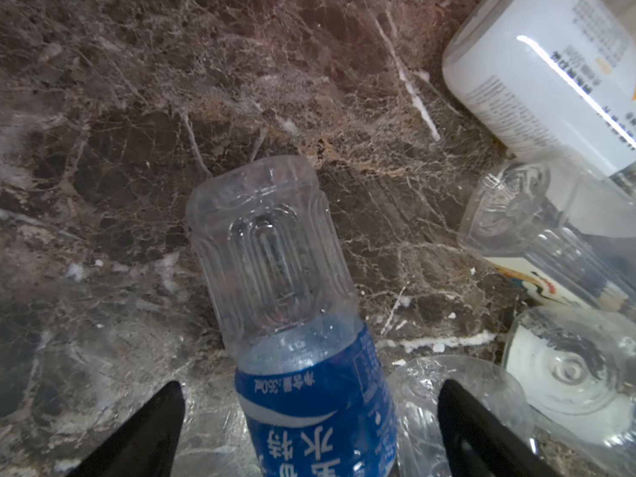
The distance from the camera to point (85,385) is 140 millimeters.
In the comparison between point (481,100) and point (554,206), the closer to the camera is point (554,206).
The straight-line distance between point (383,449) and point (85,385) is 143 millimeters.
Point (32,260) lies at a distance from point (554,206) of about 253 millimeters.
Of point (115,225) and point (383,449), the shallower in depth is point (383,449).
